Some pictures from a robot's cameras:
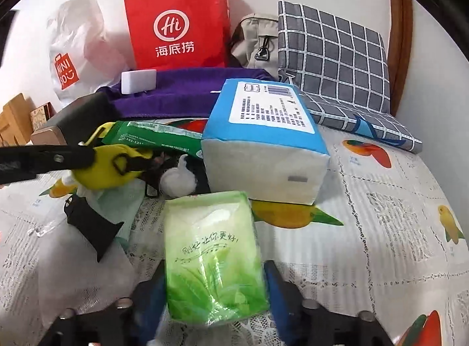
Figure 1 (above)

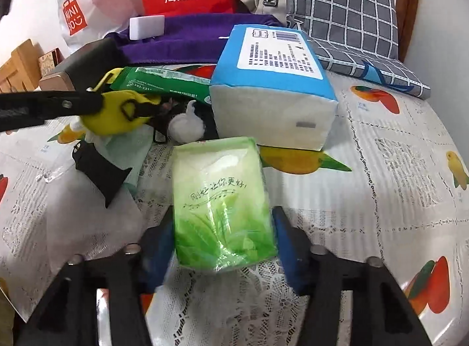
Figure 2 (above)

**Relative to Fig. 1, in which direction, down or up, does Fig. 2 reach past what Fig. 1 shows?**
down

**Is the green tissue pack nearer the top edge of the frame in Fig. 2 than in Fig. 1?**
yes

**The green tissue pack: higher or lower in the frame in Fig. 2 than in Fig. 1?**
higher

